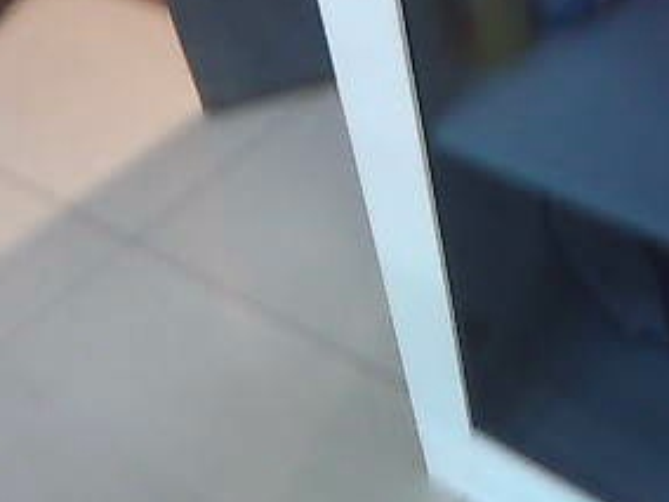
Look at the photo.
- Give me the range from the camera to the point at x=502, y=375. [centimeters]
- 93.2 centimeters.
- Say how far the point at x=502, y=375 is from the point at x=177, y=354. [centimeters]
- 48.0 centimeters.
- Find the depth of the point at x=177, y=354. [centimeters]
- 128.2 centimeters.
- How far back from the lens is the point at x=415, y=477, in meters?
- 1.102 meters.
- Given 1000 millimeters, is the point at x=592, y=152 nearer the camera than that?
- Yes.
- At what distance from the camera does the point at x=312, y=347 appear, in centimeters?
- 125.3 centimeters.
